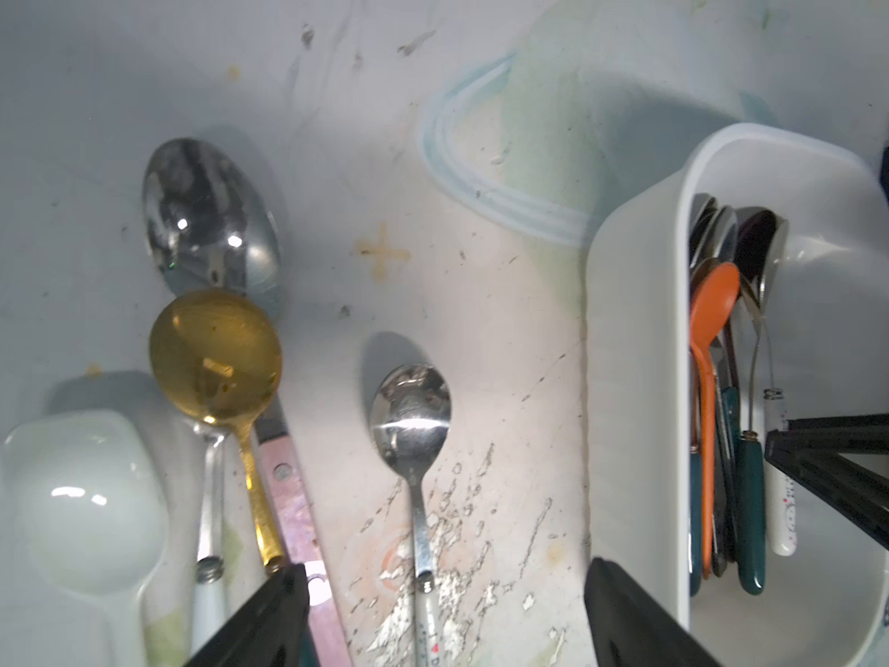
Which way would a fan aimed from the white ceramic spoon at (78, 468) at the silver spoon at (411, 401) push the air, left or right as seen by the camera?

right

Suppose a bug flipped the camera feed horizontally. Would the green handle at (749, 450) then show up to the left or right of the white ceramic spoon at (78, 468)?

left

For which would a laser rangefinder at the camera measure a longer light flight time: the green handle or the silver spoon at (411, 401)?

the green handle

Looking through the wrist camera, on which side of the gripper would you not find the green handle: right or left?

left

Does reaching the green handle with the camera take a longer move than reaching the silver spoon at (411, 401)?

yes

Which side edge of the image is the orange spoon at (719, 288) not close to, left or right?

left

